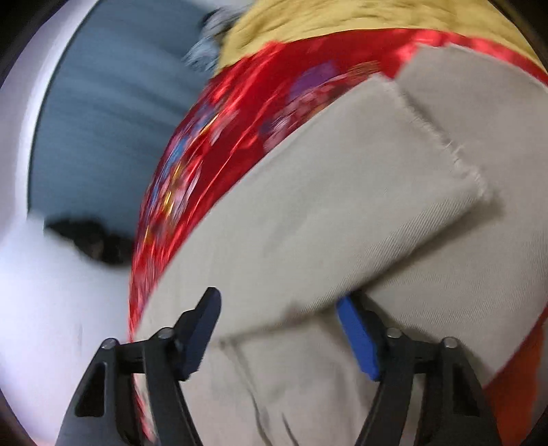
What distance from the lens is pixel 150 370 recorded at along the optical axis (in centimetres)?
5.0

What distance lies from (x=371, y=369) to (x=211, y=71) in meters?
2.555

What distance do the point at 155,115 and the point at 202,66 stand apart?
0.796 m

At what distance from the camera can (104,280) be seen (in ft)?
7.221

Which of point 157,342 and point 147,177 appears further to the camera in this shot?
point 147,177

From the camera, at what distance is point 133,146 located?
2.020 meters

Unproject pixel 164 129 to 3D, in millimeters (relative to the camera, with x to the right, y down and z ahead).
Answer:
(-1324, -1270, 2064)

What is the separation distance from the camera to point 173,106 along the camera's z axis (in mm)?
1909

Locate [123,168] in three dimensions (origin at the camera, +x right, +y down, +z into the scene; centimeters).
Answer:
(-195.6, -86.0, 212.4)

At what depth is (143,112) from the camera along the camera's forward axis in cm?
181.8

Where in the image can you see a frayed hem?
(441,134)

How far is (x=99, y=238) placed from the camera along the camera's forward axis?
2.104 meters

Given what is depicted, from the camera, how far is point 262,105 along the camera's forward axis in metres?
0.302

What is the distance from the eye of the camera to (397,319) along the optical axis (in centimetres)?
9.3

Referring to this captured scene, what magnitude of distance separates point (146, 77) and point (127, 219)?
6.554 ft

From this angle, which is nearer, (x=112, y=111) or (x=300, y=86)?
(x=300, y=86)

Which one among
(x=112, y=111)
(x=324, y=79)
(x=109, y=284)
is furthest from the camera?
(x=109, y=284)

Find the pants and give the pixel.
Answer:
(342, 213)

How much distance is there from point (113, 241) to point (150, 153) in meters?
1.283
